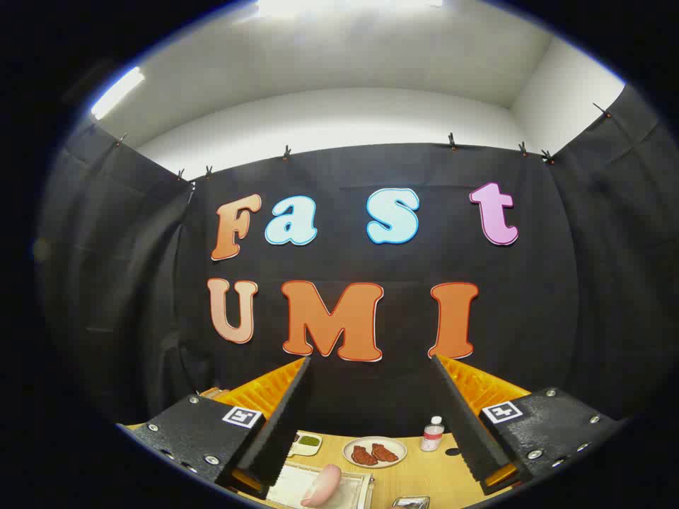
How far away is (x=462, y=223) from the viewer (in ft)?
2.33

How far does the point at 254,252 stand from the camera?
873 millimetres

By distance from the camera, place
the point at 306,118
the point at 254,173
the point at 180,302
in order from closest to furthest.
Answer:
1. the point at 180,302
2. the point at 254,173
3. the point at 306,118

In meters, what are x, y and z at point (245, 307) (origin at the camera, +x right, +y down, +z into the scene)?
(-0.362, 0.223, 0.813)

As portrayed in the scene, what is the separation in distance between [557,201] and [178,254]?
1771 mm

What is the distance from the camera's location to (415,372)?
0.61 metres

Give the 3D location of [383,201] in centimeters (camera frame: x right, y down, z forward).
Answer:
(15.4, -21.8, 80.2)

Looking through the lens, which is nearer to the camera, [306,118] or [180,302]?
[180,302]

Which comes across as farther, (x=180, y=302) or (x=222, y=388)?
(x=180, y=302)

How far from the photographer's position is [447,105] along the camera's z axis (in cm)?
113.4

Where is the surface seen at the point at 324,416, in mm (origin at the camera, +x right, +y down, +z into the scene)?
(-79, 657, 630)

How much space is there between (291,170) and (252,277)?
550 millimetres

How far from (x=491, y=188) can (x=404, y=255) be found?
47.8 centimetres

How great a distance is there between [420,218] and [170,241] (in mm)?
1131

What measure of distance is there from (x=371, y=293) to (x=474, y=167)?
0.72 meters

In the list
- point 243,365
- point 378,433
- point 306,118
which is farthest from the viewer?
point 306,118

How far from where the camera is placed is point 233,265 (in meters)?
0.88

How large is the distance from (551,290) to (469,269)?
13.71 inches

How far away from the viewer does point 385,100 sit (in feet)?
4.02

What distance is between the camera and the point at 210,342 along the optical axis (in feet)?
2.72

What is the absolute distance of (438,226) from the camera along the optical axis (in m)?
0.73

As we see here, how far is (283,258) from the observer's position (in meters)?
0.83

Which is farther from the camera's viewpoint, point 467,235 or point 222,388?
point 222,388
